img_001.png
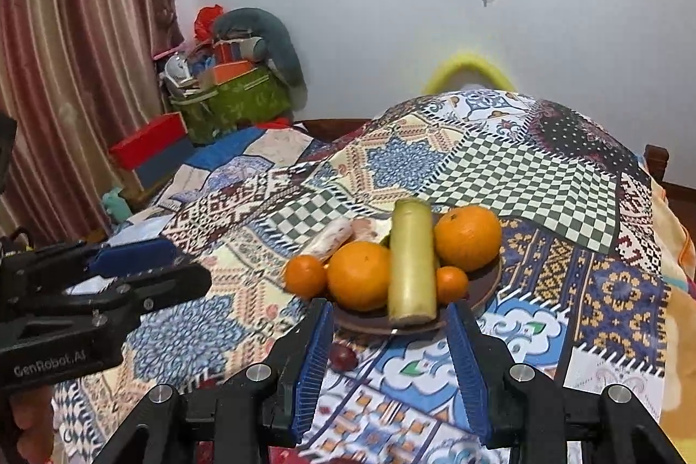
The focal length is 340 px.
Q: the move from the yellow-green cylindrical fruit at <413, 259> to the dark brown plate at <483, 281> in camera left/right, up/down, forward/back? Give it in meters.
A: Right 0.067 m, down 0.025 m, forward 0.038 m.
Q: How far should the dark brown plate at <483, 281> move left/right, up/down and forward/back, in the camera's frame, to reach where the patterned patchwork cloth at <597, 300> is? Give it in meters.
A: Right 0.116 m, down 0.022 m, back 0.021 m.
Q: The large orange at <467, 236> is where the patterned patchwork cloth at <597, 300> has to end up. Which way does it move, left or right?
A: Left.
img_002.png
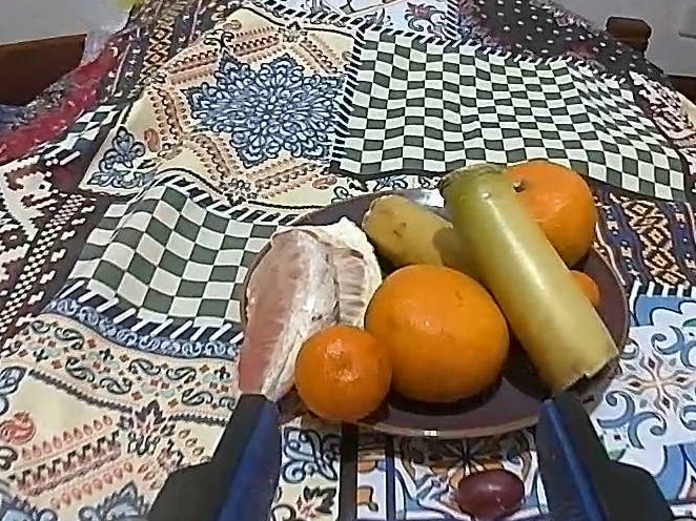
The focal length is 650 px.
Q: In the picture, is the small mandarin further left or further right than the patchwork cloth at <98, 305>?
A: Right.
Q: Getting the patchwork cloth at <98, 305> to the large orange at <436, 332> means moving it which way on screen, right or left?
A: Right.
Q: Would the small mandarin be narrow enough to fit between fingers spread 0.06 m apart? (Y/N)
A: Y.
